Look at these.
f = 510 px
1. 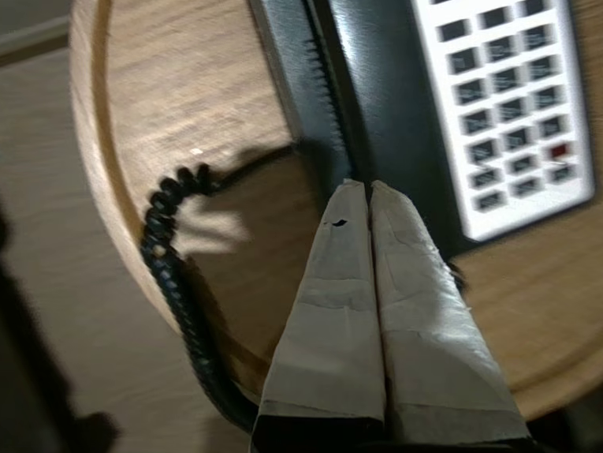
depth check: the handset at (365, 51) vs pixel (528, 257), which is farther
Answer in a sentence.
It's pixel (528, 257).
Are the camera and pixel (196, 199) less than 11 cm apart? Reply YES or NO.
NO.
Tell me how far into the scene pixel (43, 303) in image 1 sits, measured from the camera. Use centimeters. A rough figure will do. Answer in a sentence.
Pixel (43, 303) in image 1 sits about 84 cm away.
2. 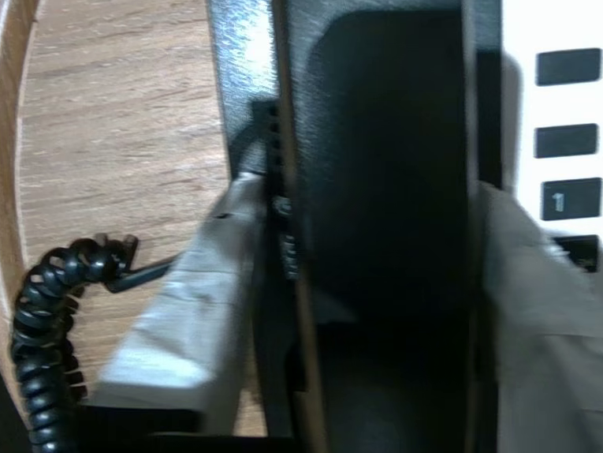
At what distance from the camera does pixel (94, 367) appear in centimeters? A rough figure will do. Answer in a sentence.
Pixel (94, 367) sits about 20 cm away.
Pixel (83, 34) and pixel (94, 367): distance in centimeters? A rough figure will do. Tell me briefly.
About 12 cm.
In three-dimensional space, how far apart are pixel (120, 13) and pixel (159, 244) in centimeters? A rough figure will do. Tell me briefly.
~8 cm
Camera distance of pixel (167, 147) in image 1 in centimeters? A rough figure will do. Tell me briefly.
Looks like 27 cm.
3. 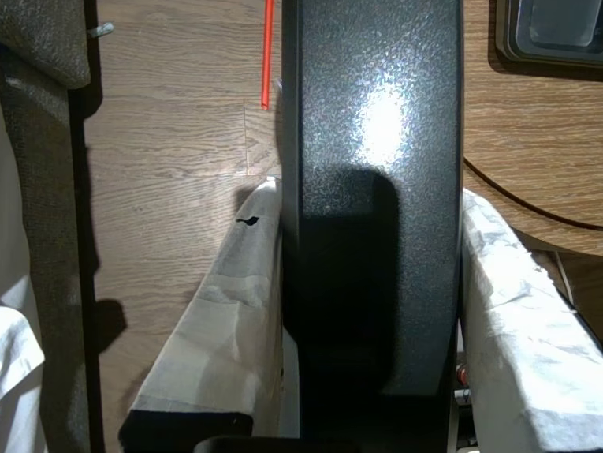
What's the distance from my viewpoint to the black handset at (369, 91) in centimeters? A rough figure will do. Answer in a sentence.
I'd say 9 cm.
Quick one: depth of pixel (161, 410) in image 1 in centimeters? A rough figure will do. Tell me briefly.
Somewhere near 88 cm.
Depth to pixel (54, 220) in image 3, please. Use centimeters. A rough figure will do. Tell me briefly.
About 65 cm from the camera.
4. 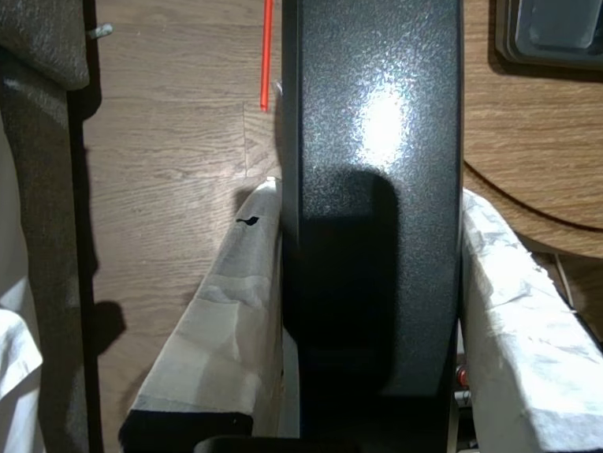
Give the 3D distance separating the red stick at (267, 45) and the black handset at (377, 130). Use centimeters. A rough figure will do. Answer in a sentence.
The distance is about 86 cm.
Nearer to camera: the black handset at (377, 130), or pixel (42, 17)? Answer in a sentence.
The black handset at (377, 130) is closest.
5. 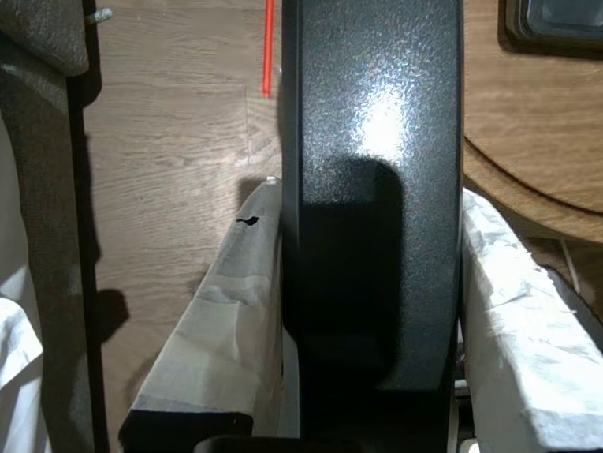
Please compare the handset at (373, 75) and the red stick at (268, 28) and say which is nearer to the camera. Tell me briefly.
Going with the handset.
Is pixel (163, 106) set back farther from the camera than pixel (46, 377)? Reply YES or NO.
YES.
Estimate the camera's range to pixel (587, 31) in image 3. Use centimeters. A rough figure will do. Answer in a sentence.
It's roughly 33 cm from the lens.
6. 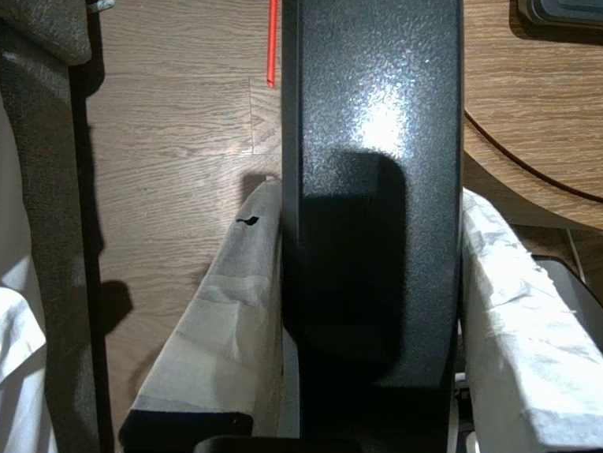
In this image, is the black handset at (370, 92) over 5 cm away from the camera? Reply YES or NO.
YES.
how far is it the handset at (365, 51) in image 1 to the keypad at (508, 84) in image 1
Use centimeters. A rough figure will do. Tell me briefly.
~8 cm
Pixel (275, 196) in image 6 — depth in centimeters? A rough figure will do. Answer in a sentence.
The depth is 13 cm.
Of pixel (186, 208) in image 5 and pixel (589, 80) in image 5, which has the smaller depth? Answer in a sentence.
I'd say pixel (589, 80) in image 5.
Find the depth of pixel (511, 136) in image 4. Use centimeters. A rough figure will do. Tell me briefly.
Maybe 35 cm.
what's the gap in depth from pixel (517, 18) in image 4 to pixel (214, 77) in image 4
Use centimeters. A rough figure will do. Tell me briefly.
By about 59 cm.
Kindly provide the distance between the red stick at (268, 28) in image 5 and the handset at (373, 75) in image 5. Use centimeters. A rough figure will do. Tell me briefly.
Around 86 cm, point to point.
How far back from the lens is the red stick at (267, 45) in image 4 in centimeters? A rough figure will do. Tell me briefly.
Looks like 91 cm.
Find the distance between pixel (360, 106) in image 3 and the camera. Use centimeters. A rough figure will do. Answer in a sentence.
I'd estimate 9 cm.
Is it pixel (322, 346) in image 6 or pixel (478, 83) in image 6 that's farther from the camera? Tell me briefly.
Pixel (478, 83) in image 6.
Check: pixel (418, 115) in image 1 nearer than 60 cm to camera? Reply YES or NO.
YES.
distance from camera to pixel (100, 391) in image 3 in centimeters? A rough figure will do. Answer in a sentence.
It's roughly 86 cm from the lens.
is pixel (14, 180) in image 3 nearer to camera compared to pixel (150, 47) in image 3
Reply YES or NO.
YES.
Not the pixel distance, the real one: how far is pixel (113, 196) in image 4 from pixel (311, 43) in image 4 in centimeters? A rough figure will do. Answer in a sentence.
I'd say 82 cm.
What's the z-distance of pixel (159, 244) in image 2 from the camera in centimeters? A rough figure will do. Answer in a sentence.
It's 18 cm away.
